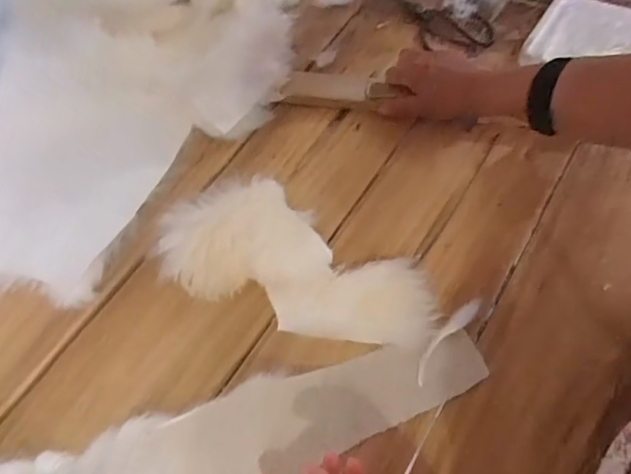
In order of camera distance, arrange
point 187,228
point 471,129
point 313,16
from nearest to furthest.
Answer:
point 187,228, point 471,129, point 313,16

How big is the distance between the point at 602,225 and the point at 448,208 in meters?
0.160

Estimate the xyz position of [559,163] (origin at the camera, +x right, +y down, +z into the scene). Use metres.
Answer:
(0.285, -0.084, 0.545)

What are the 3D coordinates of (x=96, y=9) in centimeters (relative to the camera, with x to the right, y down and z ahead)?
(-29.6, -30.3, 61.1)

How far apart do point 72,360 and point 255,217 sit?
25.1 cm

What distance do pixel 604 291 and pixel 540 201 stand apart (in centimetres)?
12.3

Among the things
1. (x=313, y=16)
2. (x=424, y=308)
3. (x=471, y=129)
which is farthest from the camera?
(x=313, y=16)

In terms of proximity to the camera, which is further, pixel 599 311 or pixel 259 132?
pixel 259 132

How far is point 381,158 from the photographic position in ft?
1.859

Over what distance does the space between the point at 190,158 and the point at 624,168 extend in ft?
1.697

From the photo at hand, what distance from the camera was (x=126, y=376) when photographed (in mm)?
444

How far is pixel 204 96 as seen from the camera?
22.16 inches

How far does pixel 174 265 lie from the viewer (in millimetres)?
487

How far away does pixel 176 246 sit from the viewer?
1.624ft

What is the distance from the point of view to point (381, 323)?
1.457 feet

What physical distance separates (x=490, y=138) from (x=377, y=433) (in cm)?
37.0

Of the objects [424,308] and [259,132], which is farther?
[259,132]

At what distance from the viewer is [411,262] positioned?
0.477 metres

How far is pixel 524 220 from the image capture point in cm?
51.5

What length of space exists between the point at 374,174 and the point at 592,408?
32.9 cm

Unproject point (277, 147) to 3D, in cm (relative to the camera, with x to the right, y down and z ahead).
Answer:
(-5.0, -11.5, 58.9)

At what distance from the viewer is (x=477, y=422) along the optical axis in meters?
0.403

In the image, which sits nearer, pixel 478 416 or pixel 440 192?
pixel 478 416
